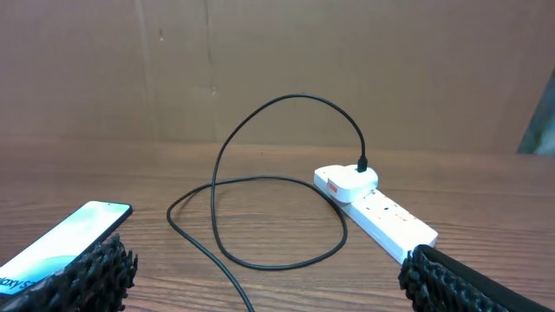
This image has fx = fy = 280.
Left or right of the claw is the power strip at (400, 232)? Right
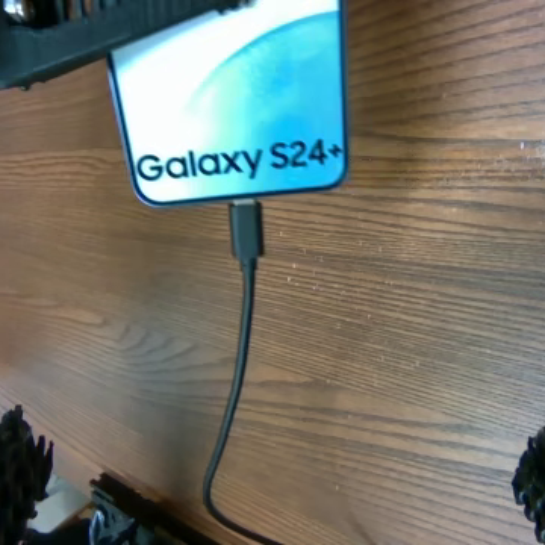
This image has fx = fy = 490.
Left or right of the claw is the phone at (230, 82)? Left
